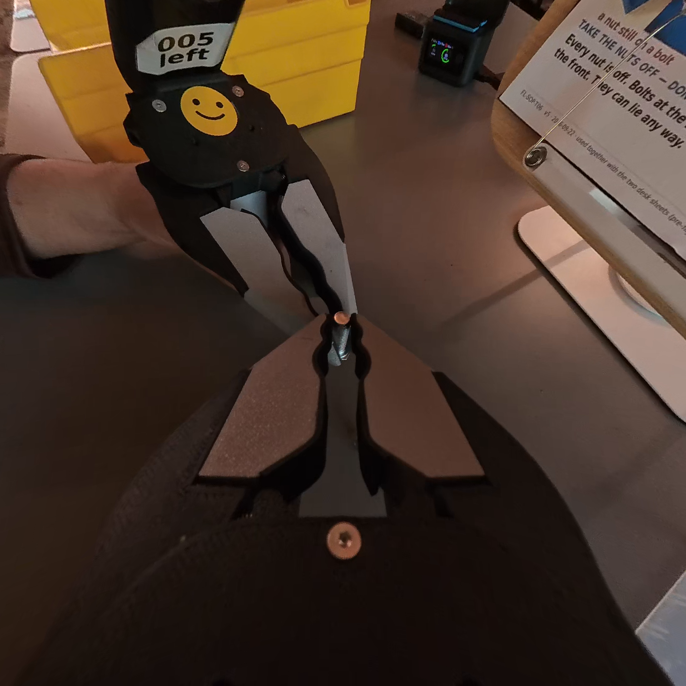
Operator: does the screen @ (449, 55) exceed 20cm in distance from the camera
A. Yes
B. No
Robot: A
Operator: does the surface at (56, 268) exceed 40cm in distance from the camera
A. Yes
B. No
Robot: B
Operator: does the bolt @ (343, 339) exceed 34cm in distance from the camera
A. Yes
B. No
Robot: B
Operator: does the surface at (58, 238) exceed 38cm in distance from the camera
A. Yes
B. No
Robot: B
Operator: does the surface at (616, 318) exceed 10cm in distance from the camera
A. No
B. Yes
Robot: B
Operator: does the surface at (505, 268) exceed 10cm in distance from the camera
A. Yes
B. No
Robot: A
